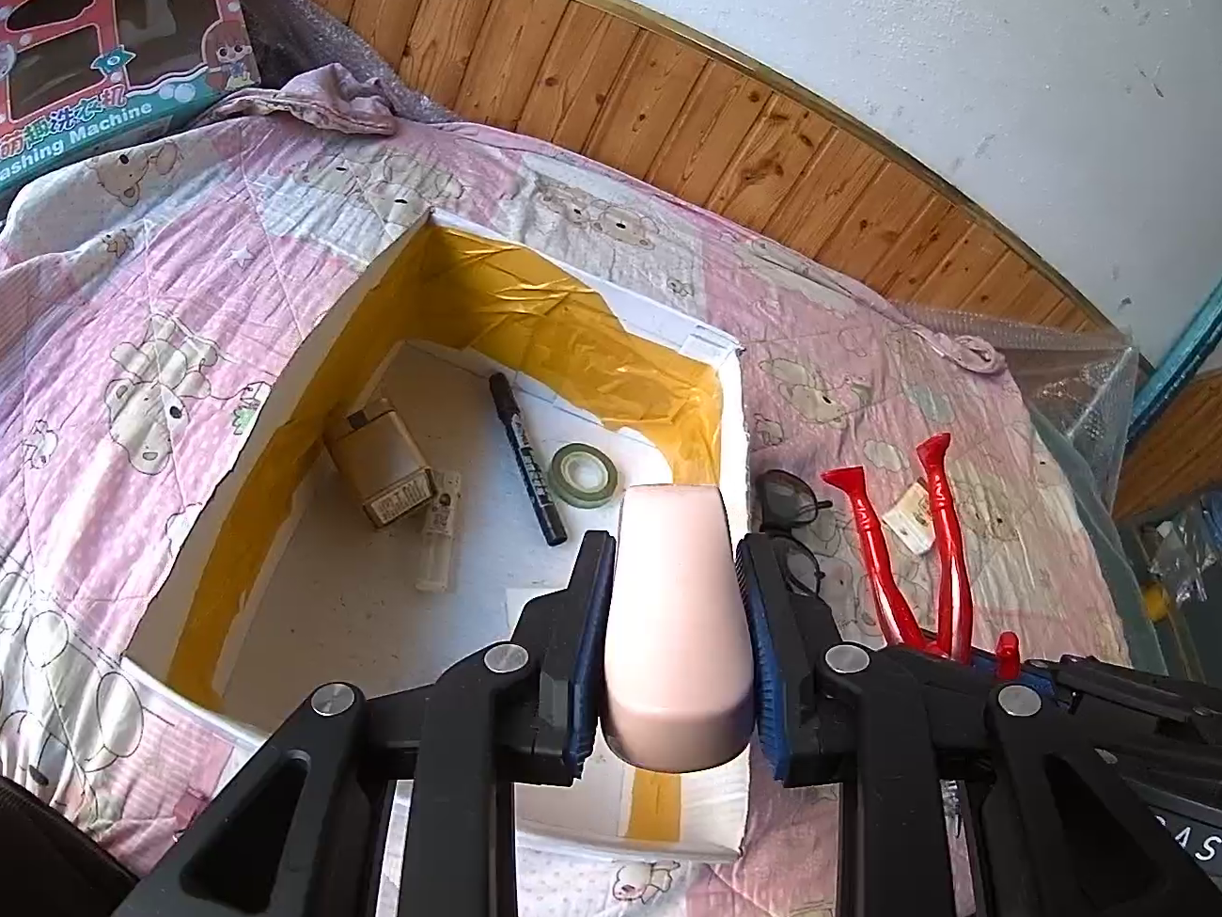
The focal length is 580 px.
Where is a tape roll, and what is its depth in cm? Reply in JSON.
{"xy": [587, 473], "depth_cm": 39.9}
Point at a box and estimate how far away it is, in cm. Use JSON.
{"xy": [722, 365], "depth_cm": 38.2}
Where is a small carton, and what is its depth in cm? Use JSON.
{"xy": [384, 464], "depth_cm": 27.8}
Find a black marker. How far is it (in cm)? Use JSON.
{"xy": [528, 455], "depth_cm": 37.4}
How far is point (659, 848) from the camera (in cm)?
15.5
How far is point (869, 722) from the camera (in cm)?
6.5
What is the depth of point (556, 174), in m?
0.667
